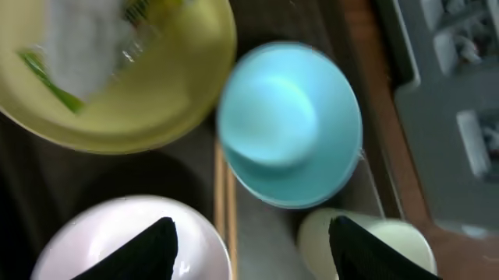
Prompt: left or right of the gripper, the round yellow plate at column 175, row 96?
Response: Left

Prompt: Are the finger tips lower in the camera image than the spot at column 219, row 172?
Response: Yes

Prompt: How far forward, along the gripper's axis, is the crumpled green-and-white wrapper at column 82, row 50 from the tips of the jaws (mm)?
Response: 103 mm

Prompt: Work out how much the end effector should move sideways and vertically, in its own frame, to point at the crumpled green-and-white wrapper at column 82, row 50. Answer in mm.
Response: Left: 111 mm; up: 53 mm

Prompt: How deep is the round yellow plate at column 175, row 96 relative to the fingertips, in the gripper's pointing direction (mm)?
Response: 140 mm

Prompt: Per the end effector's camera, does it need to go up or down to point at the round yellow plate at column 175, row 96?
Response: Up

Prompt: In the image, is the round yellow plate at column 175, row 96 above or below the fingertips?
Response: Above

